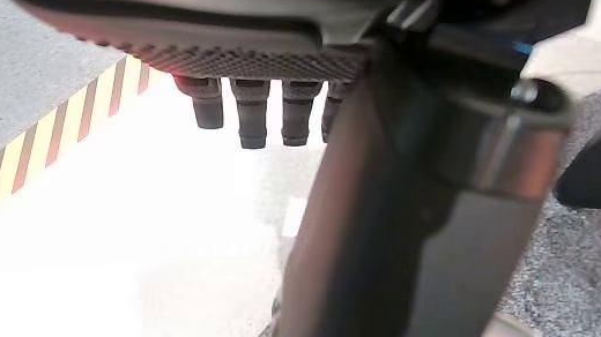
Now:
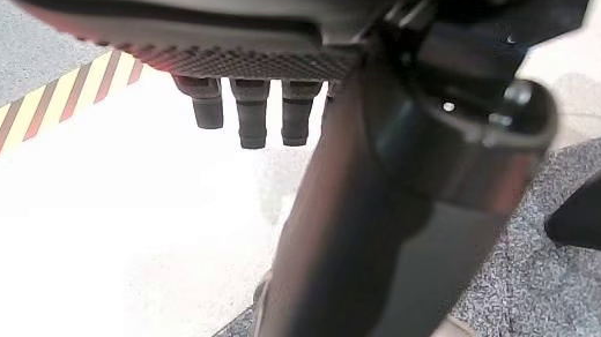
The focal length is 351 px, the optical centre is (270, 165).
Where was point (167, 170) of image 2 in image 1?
[163, 197]
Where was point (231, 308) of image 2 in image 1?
[251, 328]
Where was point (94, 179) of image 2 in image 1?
[91, 219]
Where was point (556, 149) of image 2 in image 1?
hidden
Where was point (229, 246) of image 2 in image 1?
[239, 265]
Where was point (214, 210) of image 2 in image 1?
[218, 231]
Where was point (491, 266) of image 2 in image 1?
hidden
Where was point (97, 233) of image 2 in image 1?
[103, 274]
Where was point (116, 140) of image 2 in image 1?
[107, 175]
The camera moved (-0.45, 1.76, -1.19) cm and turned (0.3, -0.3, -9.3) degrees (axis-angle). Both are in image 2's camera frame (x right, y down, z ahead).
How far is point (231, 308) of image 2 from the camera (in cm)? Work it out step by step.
Same point in image 1: (251, 328)
Lens distortion: small
With the camera's turn undone = (251, 328) rotated by (-0.3, 0.3, 9.3) degrees = (227, 325)
Parallax in y = 325 − 308 = 17 px
Pixels from centre = 325 − 165 = 160 px
Depth = (focal length × move down − pixels from centre × move ahead) ÷ parallax = (351 × 1.76 − 160 × (-1.19)) ÷ 17 = (617.76 − (-190.4)) ÷ 17 = 808.16 ÷ 17 = 47.5 cm
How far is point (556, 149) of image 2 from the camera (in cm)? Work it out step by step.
Same point in image 1: hidden, so can't triangulate
Estimated depth ≈ 55.1 cm
